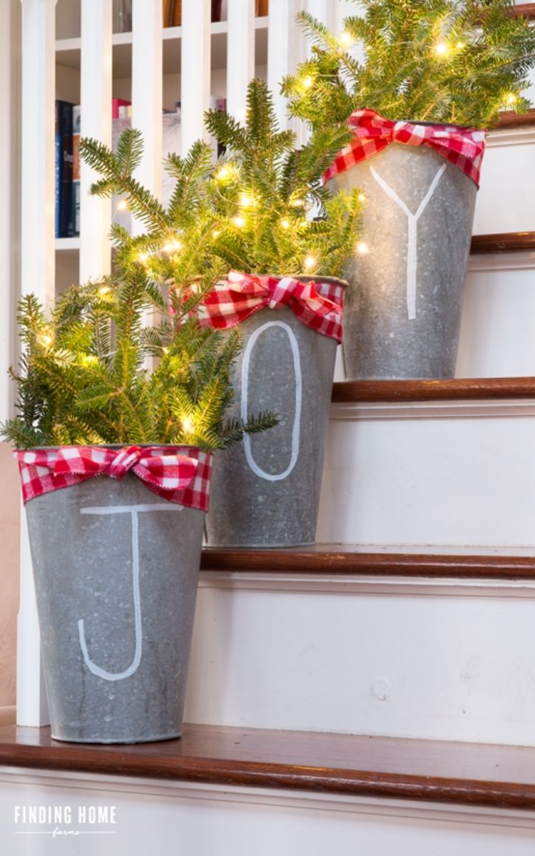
Operator: What's your best estimate of how long the blue book spine located at (57, 172) is (m)? Leave out the unit.
Robot: 0.25
Operator: Pick the nearer of the fir sprig located at (279, 195) and the blue book spine located at (57, 172).
Robot: fir sprig
Operator: Can u tell how long the bucket base rim located at (120, 740) is
(in m) Leave out the unit.
Robot: 0.13
Operator: How far from the camera would you say the red checkered bow located at (115, 465) is (m)? Leave out the unit.
Robot: 1.66
Operator: The red checkered bow located at (115, 465) — how long is it (m)? Leave out the unit.
Robot: 0.19
Operator: Camera-to-galvanized metal bucket located at (115, 608) range (m)? Leave out the unit.
Robot: 1.67
